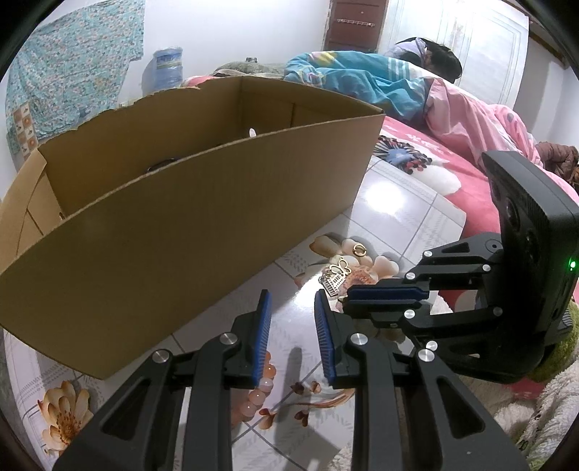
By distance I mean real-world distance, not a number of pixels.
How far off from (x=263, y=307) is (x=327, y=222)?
0.136 m

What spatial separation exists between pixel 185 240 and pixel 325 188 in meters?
0.112

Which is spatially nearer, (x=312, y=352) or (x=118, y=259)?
(x=118, y=259)

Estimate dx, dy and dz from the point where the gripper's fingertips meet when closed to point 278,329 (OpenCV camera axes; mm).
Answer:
(-8, 23, 13)

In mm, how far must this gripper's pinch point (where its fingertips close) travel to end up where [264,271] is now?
49

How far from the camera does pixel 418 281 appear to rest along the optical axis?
138 millimetres

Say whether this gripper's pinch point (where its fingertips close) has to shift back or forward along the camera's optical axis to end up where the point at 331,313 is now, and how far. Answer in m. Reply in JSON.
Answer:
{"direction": "back", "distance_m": 0.034}

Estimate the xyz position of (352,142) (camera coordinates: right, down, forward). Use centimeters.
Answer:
(4.6, -7.5, 14.7)

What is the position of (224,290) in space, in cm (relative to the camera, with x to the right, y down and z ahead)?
(-4.5, 3.2, 14.8)

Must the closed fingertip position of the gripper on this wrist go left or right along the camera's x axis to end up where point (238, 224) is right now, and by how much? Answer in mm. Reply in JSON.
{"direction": "left", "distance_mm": 27}

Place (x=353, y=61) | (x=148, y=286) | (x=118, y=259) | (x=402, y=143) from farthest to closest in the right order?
(x=353, y=61) > (x=402, y=143) > (x=148, y=286) > (x=118, y=259)

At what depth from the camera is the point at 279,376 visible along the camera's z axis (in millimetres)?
122

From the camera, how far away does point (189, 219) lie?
84 millimetres

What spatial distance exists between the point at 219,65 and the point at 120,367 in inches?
93.07

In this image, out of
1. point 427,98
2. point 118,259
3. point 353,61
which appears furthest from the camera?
point 353,61

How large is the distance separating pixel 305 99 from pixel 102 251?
23.7 cm

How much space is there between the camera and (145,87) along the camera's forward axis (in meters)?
1.243

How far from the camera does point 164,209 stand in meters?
0.072

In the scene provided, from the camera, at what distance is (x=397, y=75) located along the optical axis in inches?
20.13

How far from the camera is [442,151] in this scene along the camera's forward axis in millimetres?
397

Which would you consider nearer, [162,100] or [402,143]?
[162,100]

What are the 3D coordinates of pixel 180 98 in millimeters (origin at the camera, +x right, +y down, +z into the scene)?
(-137, -181, 208)

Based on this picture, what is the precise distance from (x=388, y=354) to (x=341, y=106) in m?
0.214

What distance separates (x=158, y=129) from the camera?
213mm

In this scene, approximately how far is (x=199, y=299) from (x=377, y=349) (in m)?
0.107

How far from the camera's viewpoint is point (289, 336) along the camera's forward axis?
141 millimetres

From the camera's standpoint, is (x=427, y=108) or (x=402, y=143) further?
(x=427, y=108)
